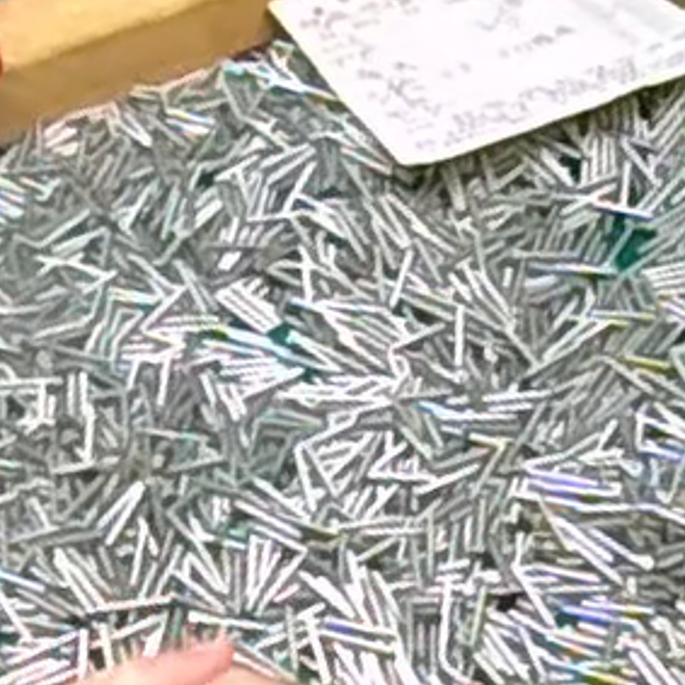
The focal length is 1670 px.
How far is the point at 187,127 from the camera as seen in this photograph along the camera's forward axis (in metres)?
0.489

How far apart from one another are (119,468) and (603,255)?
5.83 inches

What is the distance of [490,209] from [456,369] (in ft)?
0.194

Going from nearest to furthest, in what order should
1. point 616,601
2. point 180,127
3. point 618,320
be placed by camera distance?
point 616,601 → point 618,320 → point 180,127

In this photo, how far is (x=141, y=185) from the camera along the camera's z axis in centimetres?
48.0

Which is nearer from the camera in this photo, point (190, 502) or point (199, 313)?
point (190, 502)

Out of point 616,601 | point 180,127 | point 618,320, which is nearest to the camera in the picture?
point 616,601

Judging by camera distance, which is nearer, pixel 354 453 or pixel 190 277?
pixel 354 453

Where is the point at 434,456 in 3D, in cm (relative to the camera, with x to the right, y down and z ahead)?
(2.3, 2.8, 41.4)

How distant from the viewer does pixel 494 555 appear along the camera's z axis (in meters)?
0.393

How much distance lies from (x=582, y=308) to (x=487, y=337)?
0.089 ft

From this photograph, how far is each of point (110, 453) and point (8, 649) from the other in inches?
2.19

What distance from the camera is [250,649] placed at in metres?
0.386

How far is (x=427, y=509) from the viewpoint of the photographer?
0.405 metres

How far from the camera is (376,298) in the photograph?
452 mm

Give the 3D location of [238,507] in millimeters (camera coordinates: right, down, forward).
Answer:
(-25, 40, 406)

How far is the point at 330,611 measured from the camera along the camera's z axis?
391mm

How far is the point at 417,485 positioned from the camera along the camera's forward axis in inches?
16.10

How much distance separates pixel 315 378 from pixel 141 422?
0.047 m

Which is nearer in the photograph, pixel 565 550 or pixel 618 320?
pixel 565 550

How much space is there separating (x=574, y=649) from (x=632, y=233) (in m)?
0.139

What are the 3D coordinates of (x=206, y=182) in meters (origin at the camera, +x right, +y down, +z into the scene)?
(-0.038, -0.045, 0.476)

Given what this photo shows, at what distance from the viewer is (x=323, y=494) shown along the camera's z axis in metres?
0.407
